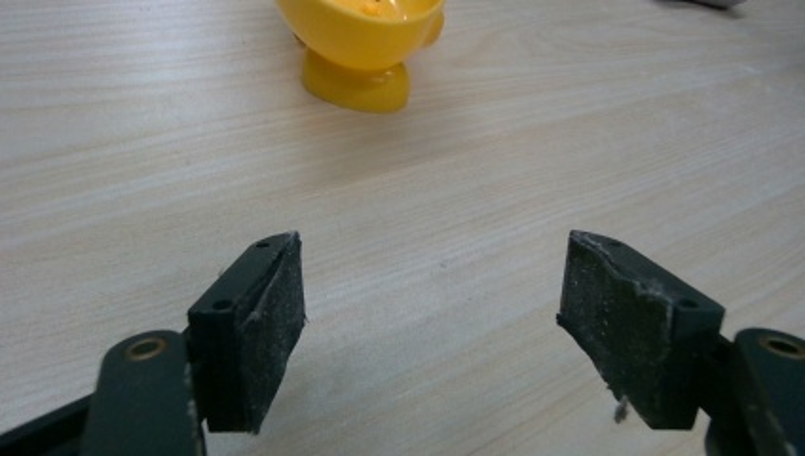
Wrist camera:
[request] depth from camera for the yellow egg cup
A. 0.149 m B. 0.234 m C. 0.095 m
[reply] A.
